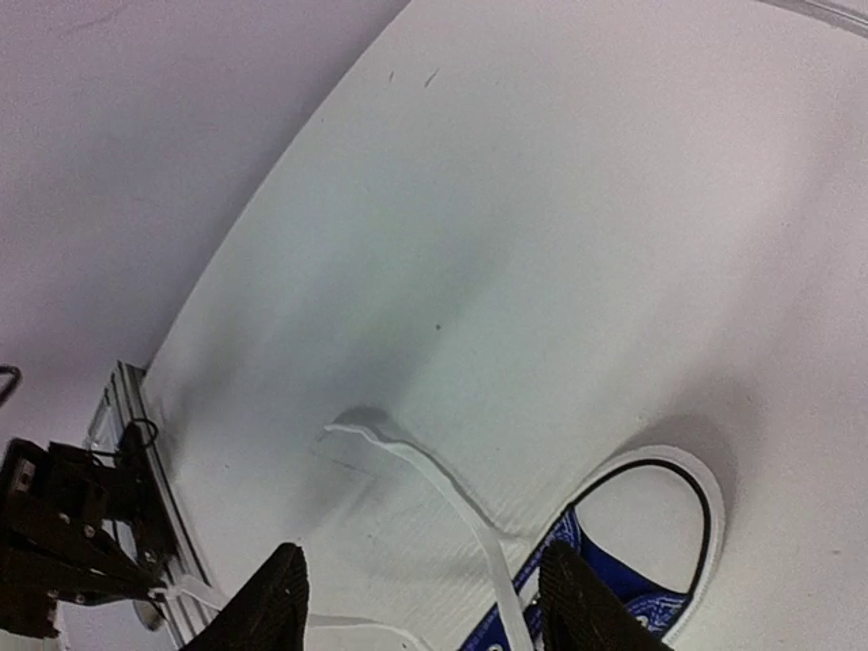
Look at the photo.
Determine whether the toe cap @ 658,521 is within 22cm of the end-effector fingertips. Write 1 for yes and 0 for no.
1
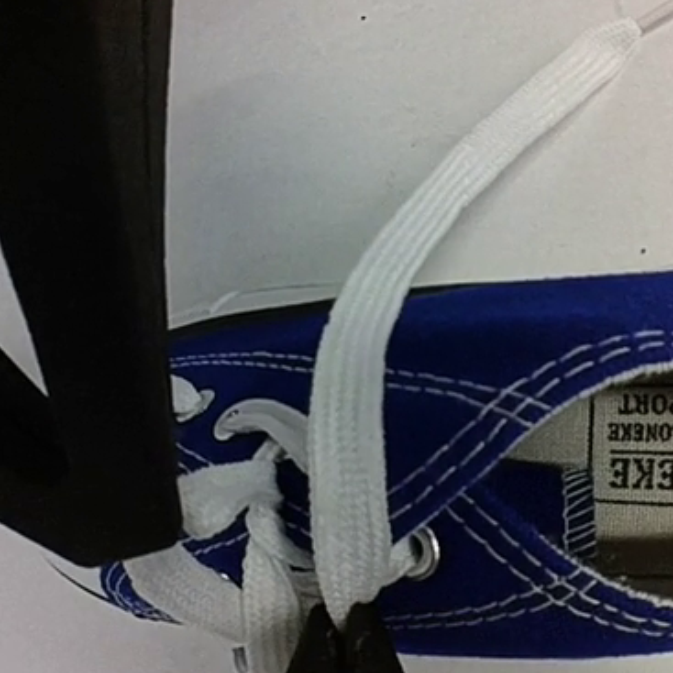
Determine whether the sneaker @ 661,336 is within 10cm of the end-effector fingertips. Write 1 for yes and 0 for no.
1
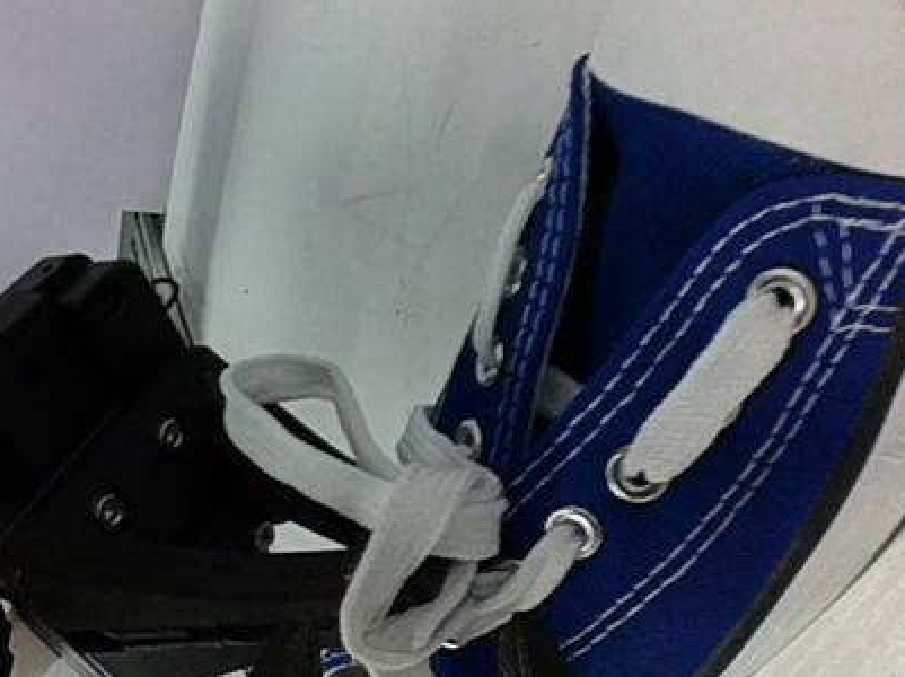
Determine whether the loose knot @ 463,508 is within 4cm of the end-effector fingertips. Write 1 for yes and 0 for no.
1
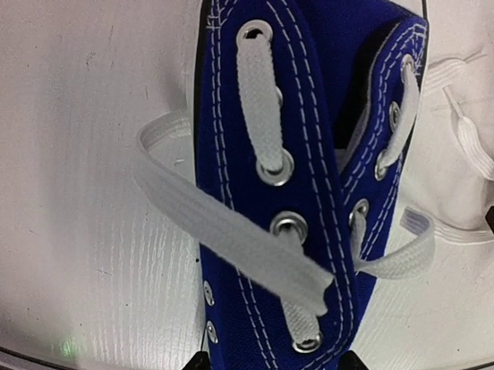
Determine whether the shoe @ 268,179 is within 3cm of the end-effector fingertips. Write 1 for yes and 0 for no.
0
